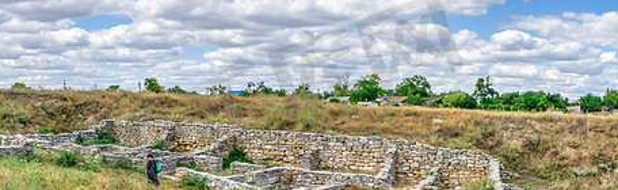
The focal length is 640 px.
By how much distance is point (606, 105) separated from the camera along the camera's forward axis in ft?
176

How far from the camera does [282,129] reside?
2252cm

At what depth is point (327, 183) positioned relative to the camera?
15.6 m

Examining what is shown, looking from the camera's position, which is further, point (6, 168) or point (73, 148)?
point (73, 148)

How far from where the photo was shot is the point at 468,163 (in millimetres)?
18207

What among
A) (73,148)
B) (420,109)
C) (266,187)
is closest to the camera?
(266,187)

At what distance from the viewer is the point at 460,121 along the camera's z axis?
22.6 m

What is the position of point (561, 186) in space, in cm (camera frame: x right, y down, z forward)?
(648, 236, 1688)

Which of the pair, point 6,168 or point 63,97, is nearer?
point 6,168

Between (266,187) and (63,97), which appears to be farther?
(63,97)

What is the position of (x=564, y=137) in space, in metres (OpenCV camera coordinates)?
(8.05, 1.35, 20.75)

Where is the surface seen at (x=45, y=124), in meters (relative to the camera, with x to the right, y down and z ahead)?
(-9.89, 1.10, 23.53)

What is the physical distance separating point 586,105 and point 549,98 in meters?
3.24

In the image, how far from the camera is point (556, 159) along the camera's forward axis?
1930cm

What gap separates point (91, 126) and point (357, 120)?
32.9ft

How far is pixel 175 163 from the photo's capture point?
56.4 feet

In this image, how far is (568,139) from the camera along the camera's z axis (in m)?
20.5

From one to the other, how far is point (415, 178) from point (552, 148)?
4.80 metres

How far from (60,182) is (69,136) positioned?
1260 cm

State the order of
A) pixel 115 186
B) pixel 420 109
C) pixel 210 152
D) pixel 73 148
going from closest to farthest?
pixel 115 186, pixel 73 148, pixel 210 152, pixel 420 109

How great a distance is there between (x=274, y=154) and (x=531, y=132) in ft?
27.7

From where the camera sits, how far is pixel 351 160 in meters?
19.6

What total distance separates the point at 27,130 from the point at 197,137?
588 cm
